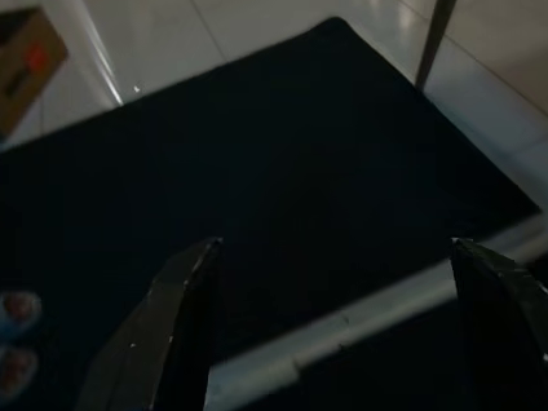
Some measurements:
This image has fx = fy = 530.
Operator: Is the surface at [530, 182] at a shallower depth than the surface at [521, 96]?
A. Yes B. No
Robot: A.
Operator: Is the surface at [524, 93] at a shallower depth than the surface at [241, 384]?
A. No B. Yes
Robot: A.
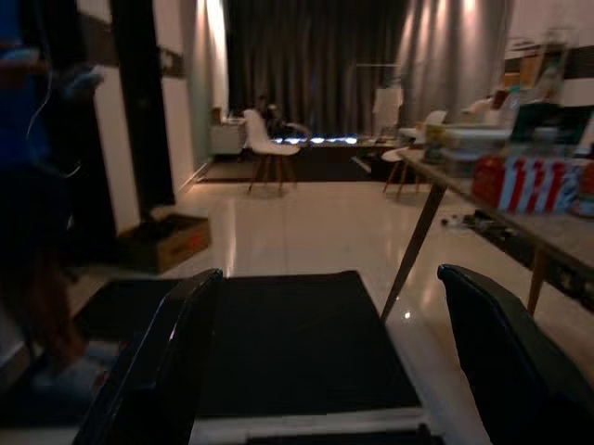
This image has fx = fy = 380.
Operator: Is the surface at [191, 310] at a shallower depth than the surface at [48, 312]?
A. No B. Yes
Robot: B.
